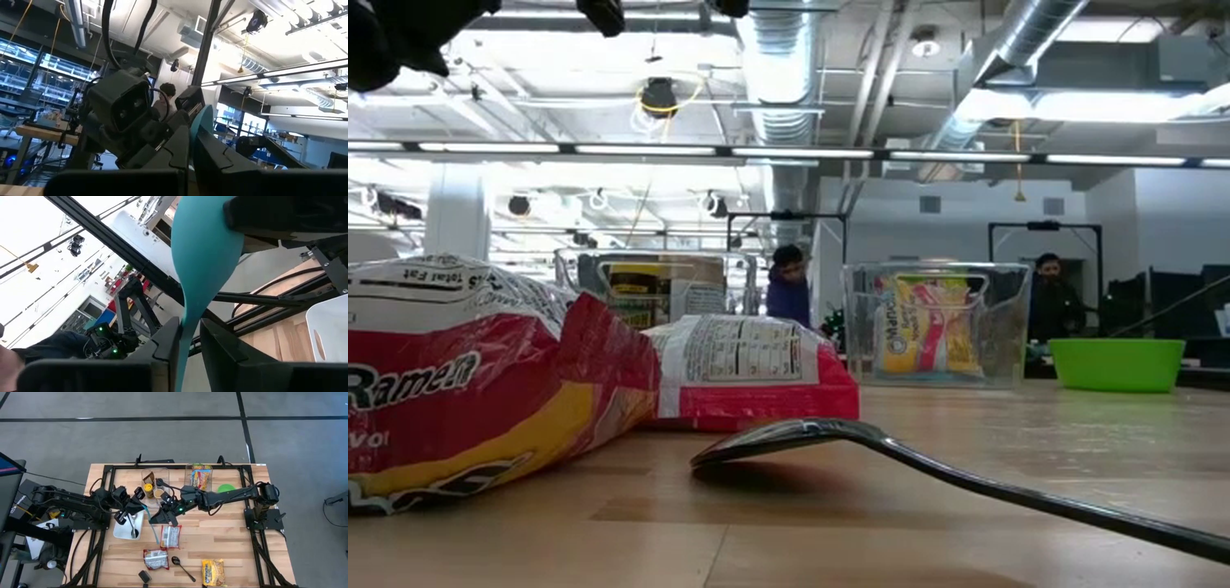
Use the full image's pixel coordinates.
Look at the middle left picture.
How far is the bowl at (334, 326) from my fingertips?
=> Approximately 14.1 inches.
